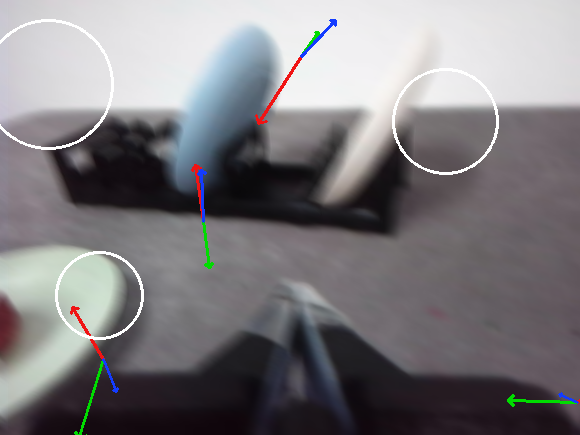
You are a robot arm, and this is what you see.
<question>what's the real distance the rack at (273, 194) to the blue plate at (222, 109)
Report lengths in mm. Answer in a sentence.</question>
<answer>The distance of the rack at (273, 194) from the blue plate at (222, 109) is about 142 millimetres.</answer>
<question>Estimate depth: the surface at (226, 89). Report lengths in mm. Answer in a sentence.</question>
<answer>Relative to the camera, the surface at (226, 89) sits at a depth of 360 millimetres.</answer>
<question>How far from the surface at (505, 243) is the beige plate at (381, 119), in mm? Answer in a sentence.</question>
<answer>The distance from the beige plate at (381, 119) to the surface at (505, 243) is 164 millimetres.</answer>
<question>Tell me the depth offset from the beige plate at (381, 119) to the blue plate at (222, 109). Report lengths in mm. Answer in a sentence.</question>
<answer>Measured from the camera, the blue plate at (222, 109) sits behind the beige plate at (381, 119) by 49 millimetres.</answer>
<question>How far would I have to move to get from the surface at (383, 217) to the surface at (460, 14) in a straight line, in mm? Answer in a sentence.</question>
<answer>The distance from the surface at (383, 217) to the surface at (460, 14) is 462 millimetres.</answer>
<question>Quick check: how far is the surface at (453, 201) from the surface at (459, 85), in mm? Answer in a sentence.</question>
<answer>Between the surface at (453, 201) and the surface at (459, 85), the distance is 359 millimetres.</answer>
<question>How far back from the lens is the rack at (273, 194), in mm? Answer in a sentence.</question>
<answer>The rack at (273, 194) appears at a camera distance of 484 millimetres.</answer>
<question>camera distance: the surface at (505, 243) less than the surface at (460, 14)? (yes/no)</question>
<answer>Yes</answer>
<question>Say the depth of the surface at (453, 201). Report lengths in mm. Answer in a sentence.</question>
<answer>The distance from the camera to the surface at (453, 201) is 438 millimetres.</answer>
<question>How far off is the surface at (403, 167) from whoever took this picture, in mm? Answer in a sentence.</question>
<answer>The distance between the lens and the surface at (403, 167) is 485 millimetres.</answer>
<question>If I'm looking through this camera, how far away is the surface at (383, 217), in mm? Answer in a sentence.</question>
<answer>From the viewpoint of this photo, the surface at (383, 217) is 390 millimetres away.</answer>
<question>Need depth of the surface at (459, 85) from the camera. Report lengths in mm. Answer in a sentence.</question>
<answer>The surface at (459, 85) sits 708 millimetres from the camera.</answer>
